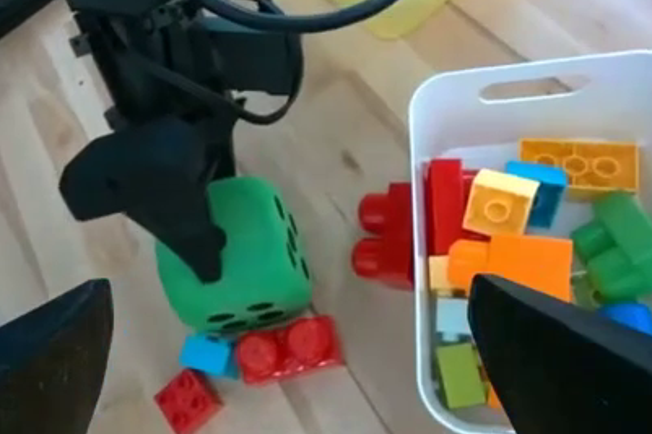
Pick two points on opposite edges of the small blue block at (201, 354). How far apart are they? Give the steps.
Physical size ≈ 3.5 cm
Opposite edges: (181, 352), (233, 358)
Size in pixels = √((233 - 181)² + (358 - 352)²) = 52 px
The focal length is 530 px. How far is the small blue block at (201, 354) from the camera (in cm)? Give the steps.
Distance = focal length · physical size / size in pixels = 530 · 3.5 / 52 = 35.7 cm
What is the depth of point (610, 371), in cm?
7.1
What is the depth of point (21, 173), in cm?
49.2
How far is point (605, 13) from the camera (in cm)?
37.1
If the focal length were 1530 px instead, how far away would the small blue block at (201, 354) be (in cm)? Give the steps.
Distance = focal length · physical size / size in pixels = 1530 · 3.5 / 52 = 103.0 cm
